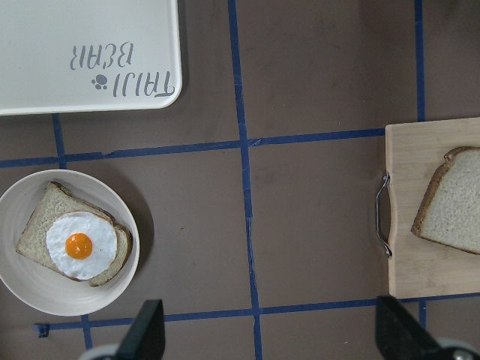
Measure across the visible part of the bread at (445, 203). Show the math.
Physical size: about 11.7 cm
Edge pixels: (445, 154), (445, 244)
Size in pixels = 244 - 154 = 90 px
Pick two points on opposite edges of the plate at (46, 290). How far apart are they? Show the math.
Physical size: about 19.5 cm
Edge pixels: (69, 170), (69, 315)
Size in pixels = 315 - 170 = 145 px
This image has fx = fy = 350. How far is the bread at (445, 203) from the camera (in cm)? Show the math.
Depth = focal length * physical size / size in pixels = 350 * 11.7 / 90 = 45.5 cm
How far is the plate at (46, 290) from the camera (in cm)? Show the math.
Depth = focal length * physical size / size in pixels = 350 * 19.5 / 145 = 47.1 cm
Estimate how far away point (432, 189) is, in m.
0.447
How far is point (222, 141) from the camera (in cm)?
46.2
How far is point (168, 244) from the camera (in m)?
0.479
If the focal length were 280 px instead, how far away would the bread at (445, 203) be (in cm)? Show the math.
Depth = focal length * physical size / size in pixels = 280 * 11.7 / 90 = 36.4 cm
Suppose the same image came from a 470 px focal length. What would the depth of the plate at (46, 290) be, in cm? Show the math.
Depth = focal length * physical size / size in pixels = 470 * 19.5 / 145 = 63.2 cm
